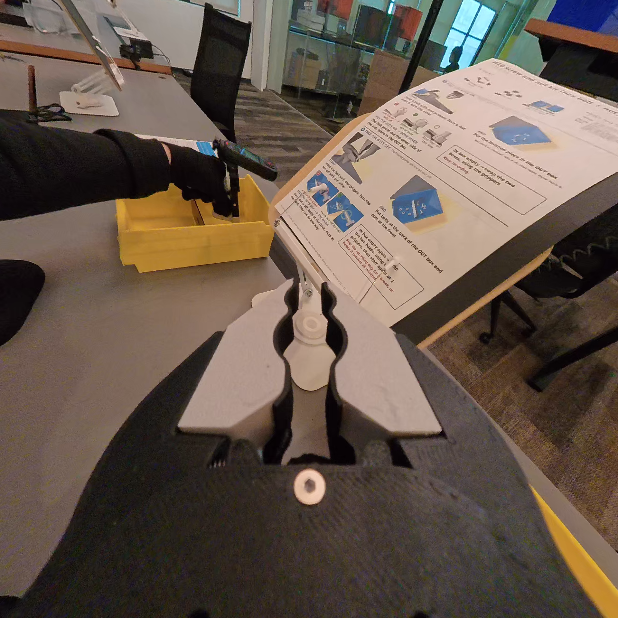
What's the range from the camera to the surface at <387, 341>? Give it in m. approx. 0.091 m
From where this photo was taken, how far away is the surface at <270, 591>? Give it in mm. approx. 38 mm
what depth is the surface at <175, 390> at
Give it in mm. approx. 73 mm
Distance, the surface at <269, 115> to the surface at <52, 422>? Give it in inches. approx. 169.7 in
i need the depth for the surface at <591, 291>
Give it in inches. approx. 92.0 in
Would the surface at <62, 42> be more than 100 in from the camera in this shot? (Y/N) N
